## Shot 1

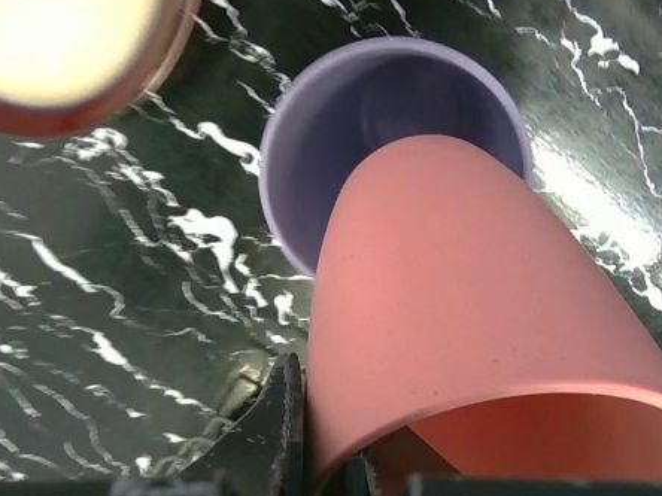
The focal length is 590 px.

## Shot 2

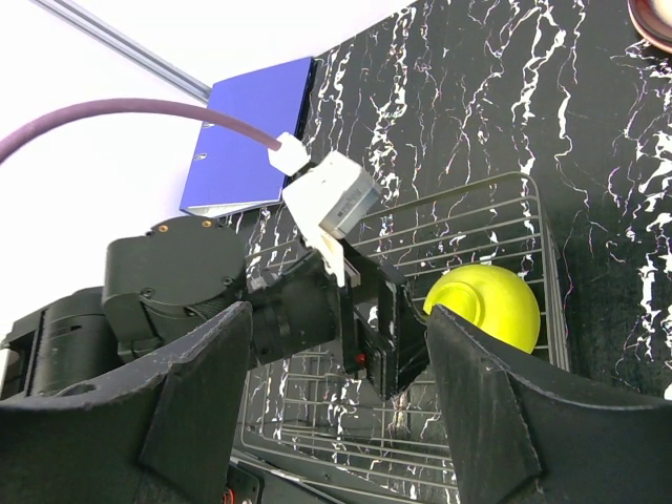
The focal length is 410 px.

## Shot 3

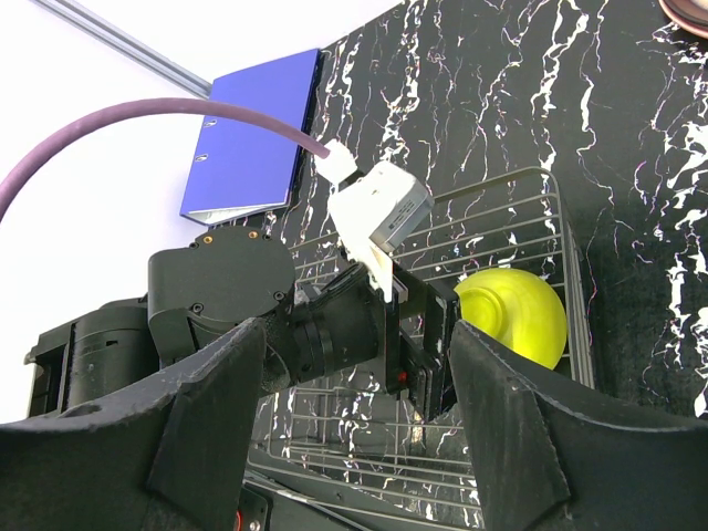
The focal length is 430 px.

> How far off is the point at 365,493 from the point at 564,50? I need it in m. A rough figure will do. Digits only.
0.53
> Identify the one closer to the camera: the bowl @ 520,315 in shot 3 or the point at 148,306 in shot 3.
point at 148,306 in shot 3
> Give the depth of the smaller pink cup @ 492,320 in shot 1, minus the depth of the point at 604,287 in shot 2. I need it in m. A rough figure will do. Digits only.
-0.26
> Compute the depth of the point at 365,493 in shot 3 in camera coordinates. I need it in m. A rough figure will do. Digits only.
0.48
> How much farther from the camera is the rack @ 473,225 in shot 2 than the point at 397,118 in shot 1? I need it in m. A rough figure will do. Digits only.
0.17
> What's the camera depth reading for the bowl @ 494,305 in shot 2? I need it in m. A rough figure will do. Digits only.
0.34
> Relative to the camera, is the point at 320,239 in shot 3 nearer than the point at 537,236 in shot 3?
no
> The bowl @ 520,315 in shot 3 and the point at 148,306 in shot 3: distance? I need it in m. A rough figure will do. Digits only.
0.26
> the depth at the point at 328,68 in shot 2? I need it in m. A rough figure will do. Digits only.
0.78
